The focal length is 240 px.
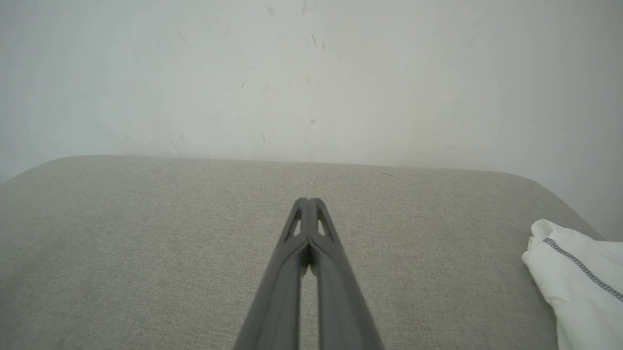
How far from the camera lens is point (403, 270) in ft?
0.802

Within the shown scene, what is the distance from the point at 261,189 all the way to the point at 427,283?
25.0cm

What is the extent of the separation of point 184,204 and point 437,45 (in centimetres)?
50.9

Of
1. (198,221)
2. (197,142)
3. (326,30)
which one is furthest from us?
(197,142)

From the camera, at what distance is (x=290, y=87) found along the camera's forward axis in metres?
0.522

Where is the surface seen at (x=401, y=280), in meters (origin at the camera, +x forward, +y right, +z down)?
(0.235, 0.090, 0.104)

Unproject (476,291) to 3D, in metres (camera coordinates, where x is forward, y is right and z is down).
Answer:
(0.224, 0.159, 0.112)

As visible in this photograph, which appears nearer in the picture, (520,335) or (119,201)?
(520,335)

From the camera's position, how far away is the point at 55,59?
57.2cm

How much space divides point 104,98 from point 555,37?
0.996 meters

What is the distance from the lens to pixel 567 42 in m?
0.394

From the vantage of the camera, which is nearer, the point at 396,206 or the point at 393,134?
the point at 396,206

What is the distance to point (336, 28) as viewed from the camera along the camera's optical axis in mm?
447

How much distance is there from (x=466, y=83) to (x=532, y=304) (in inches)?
15.84

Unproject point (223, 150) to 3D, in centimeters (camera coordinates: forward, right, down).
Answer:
(64.2, -23.0, -6.4)

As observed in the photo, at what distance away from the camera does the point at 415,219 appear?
310 millimetres

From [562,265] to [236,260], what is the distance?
31.1 centimetres

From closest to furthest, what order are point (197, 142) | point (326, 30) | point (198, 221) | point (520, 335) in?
point (520, 335) < point (198, 221) < point (326, 30) < point (197, 142)

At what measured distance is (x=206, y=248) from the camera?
27.3 centimetres

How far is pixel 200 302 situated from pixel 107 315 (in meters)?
0.086

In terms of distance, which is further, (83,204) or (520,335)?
(83,204)

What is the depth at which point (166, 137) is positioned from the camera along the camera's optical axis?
0.651 meters

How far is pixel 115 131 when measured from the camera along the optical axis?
0.669 metres
